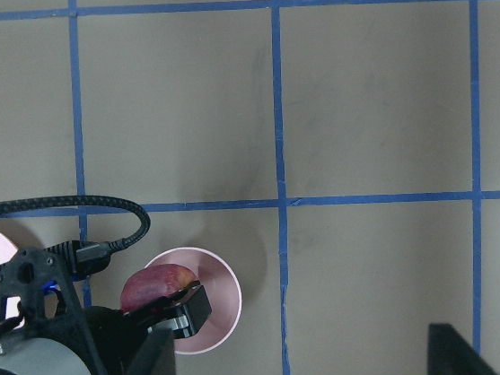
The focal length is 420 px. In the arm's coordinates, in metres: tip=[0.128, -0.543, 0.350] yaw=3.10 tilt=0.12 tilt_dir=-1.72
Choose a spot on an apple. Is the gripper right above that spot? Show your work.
Apple: pixel (159, 281)
Where the gripper would land: (277, 237)
Error right in the image ≈ -0.106 m
Error up in the image ≈ -0.019 m
Image right, in the arm's axes = (cos(yaw), sin(yaw)) = (cos(3.10), sin(3.10)) = (-0.999, 0.042)
Image up, in the arm's axes = (-sin(yaw), cos(yaw)) = (-0.042, -0.999)
Move = error right × image right + error up × image up = -0.106 × (-0.999, 0.042) + (-0.019) × (-0.042, -0.999) = (0.107, 0.015) m
New position = tip + move = (0.128, -0.543) + (0.107, 0.015) = (0.235, -0.528) m
Length of the move = √(0.107² + 0.015²) = 0.108 m
Lined up (within 0.02 m)? 0.108 ≥ 0.02, so no
